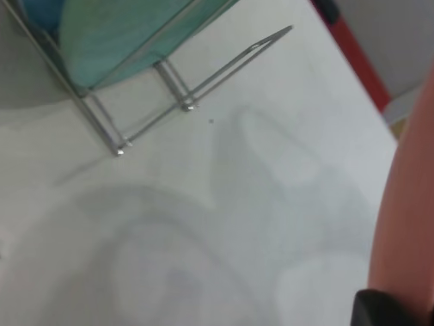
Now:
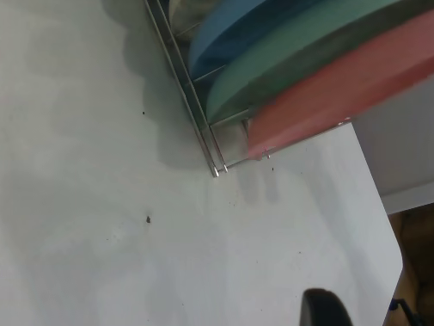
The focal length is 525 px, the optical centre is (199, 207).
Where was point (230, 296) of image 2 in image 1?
[161, 312]
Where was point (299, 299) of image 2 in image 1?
[273, 279]
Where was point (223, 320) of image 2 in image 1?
out of view
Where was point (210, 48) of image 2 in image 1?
out of view
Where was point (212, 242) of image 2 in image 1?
[122, 248]
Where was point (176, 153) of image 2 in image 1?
[43, 141]
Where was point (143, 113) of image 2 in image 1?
out of view
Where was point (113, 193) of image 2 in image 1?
out of view
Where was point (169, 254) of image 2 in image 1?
[46, 289]
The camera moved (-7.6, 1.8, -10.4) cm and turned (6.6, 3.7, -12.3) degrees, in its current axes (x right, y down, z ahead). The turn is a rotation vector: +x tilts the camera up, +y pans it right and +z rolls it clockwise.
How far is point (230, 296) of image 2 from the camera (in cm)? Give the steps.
Match in image 1: (161, 312)
Lens distortion: small
Corrected for the turn = (161, 312) rotated by (-6.6, -3.7, 12.3) degrees = (96, 363)
Parallax in x = 96 − 230 = -134 px
Pixels from centre = 96 − 199 = -103 px
Depth = (focal length × move right − pixels from centre × move ahead) / parallax = (525 × (-7.6) − (-103) × (-10.4)) / (-134) = (-3990 − 1071.2) / (-134) = -5061.2 / (-134) = 37.8 cm
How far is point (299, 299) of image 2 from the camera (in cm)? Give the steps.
Match in image 1: (273, 279)
Lens distortion: small
Corrected for the turn = (273, 279) rotated by (-6.6, -3.7, 12.3) degrees = (216, 352)
Parallax in x = 216 − 299 = -83 px
Pixels from centre = 216 − 199 = 17 px
Depth = (focal length × move right − pixels from centre × move ahead) / parallax = (525 × (-7.6) − 17 × (-10.4)) / (-83) = (-3990 − (-176.8)) / (-83) = -3813.2 / (-83) = 45.9 cm
